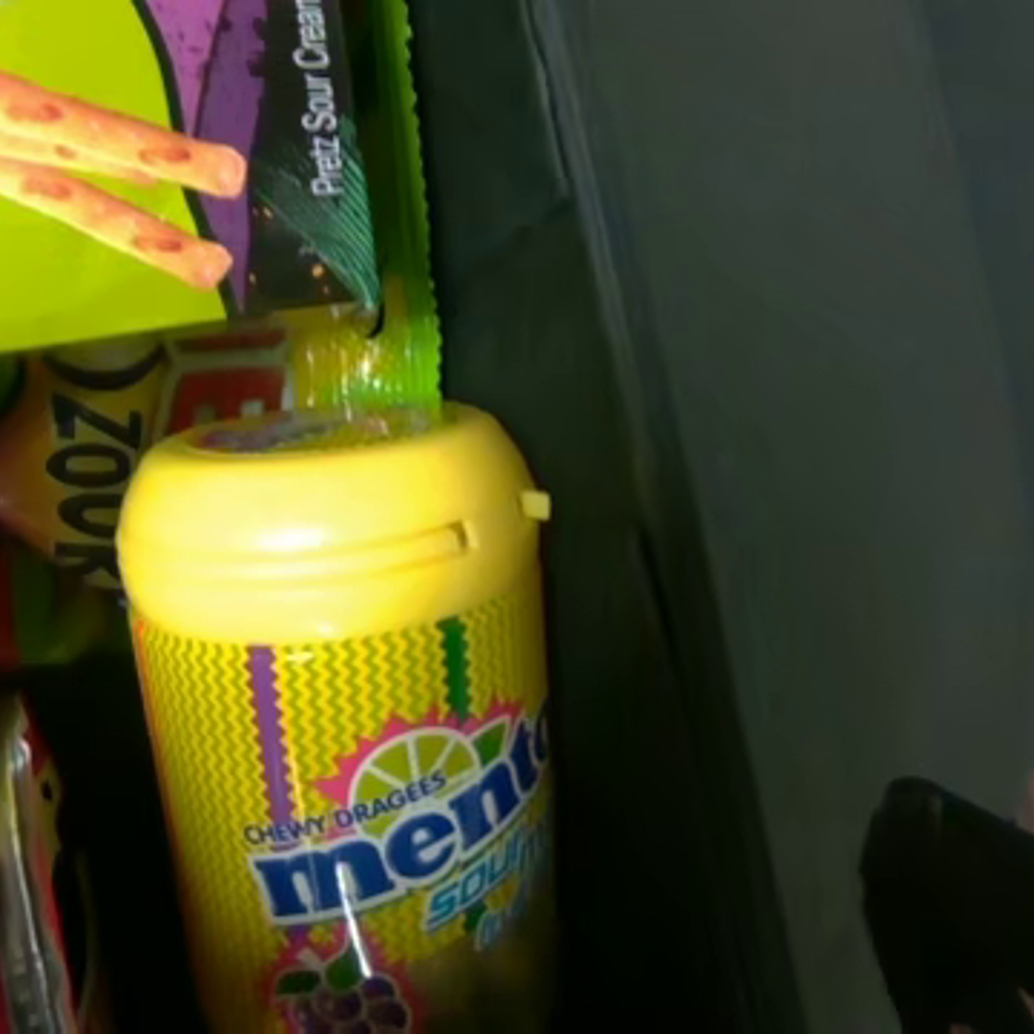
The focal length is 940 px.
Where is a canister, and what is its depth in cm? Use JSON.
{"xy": [343, 716], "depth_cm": 11.0}
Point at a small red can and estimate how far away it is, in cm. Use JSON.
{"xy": [21, 897], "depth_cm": 10.5}
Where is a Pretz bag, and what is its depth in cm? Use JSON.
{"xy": [70, 145], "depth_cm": 9.7}
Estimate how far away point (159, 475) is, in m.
0.11
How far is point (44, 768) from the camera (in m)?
0.12
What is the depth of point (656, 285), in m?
0.12
